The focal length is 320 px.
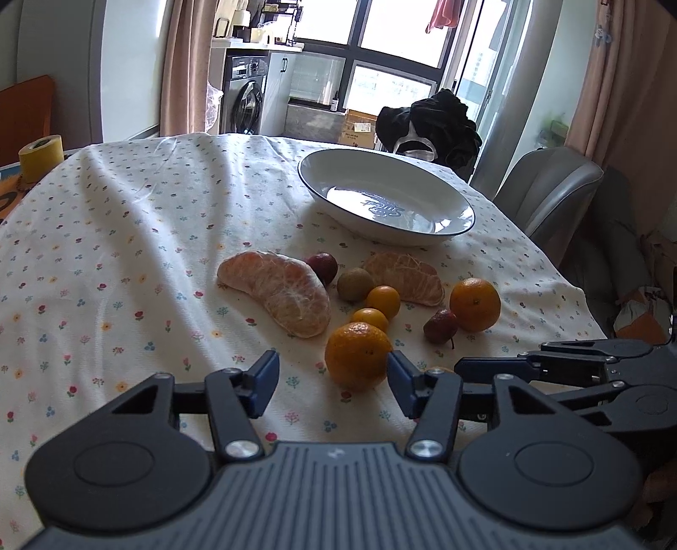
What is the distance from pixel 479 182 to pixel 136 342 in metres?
1.45

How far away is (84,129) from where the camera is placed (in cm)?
64.9

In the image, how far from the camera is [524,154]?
112.7 cm

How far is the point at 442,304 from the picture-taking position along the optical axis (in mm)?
261

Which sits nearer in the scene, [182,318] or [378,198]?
[182,318]

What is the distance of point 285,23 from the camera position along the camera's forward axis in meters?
1.97

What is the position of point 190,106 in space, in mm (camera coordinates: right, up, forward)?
(-580, 708, 1025)

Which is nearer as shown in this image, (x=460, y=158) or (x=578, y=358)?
(x=578, y=358)

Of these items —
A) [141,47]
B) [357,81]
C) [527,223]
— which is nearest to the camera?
[141,47]

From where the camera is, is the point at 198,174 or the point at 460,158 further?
the point at 460,158

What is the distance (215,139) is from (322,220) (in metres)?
0.25

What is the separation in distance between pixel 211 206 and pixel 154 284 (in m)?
0.13

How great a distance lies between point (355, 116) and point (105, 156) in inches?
90.43

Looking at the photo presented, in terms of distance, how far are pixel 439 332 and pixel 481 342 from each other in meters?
0.05

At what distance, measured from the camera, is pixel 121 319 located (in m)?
0.18

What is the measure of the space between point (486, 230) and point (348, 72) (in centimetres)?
263.4

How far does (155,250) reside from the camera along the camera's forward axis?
217mm

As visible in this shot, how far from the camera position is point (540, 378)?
6.65 inches

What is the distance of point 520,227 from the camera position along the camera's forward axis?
3.540 feet

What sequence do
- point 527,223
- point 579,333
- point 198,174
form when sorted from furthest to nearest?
point 527,223, point 198,174, point 579,333

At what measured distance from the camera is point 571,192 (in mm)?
741

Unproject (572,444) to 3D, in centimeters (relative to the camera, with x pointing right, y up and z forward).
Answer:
(5.3, -3.6, 4.8)

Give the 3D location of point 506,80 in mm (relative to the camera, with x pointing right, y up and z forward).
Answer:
(779, 916, 1051)
